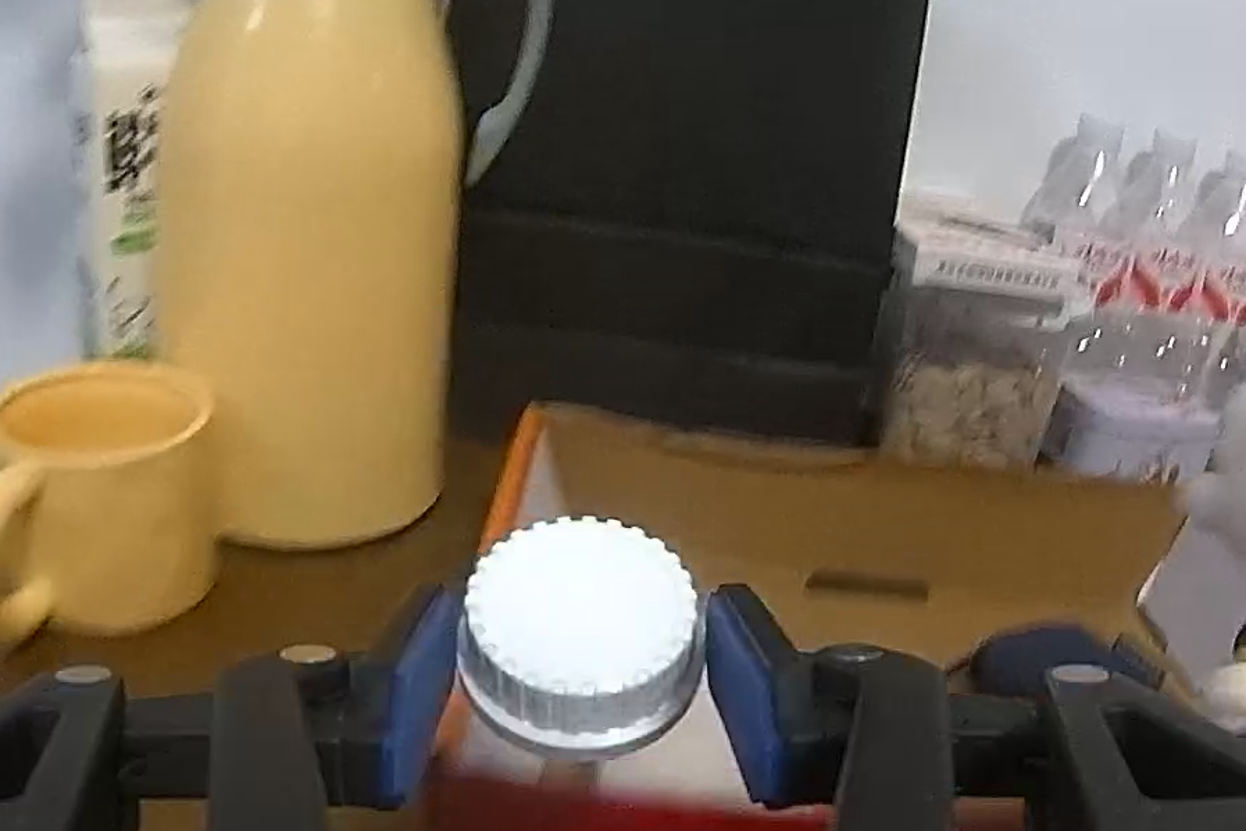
Which would a lidar pulse from the camera bounce back from sooner: the bottle at (x=579, y=623) or the yellow mug?
=> the bottle
Which way should I slide the crop box to centre the yellow mug, left or right?
=> left
If the bottle at (x=579, y=623) and the yellow thermos were towed in a line straight toward the camera, would the yellow thermos be in front?
=> no
Would a computed width ratio of the yellow mug over the bottle at (x=579, y=623) below one be a mistake?
=> yes
In the camera's view, should the gripper head left or right to get from the yellow mug to the bottle at (x=579, y=623)?
=> right
A list of the two items meant to run from left to right was accidentally written right to left. Which item heads that mistaken list, the yellow thermos or the bottle at (x=579, y=623)?
=> the bottle
